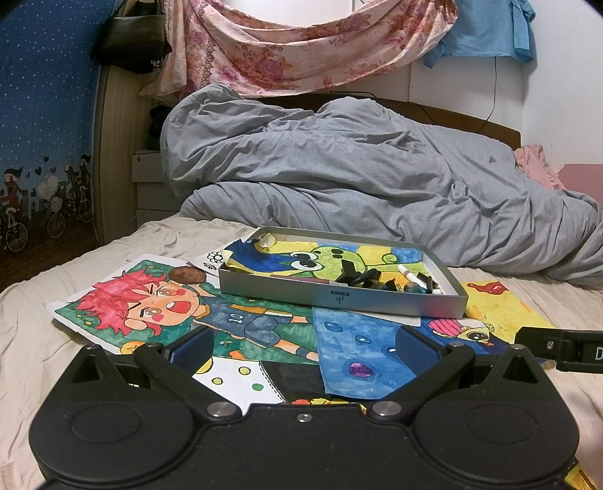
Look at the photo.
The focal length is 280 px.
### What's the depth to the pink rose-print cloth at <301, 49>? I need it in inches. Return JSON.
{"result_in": 39.5}

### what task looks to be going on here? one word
Tidying

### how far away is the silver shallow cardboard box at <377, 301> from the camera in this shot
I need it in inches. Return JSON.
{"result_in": 14.4}

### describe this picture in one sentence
A black gripper faces a bed where colorful drawings and a shallow grey box lie in front of a crumpled grey quilt.

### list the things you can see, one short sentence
A grey quilt, colorful drawings, a shallow grey box with small items in it, a floral pink cloth, a blue garment, a black bag and a black gripper.

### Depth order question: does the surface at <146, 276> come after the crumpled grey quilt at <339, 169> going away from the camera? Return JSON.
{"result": false}

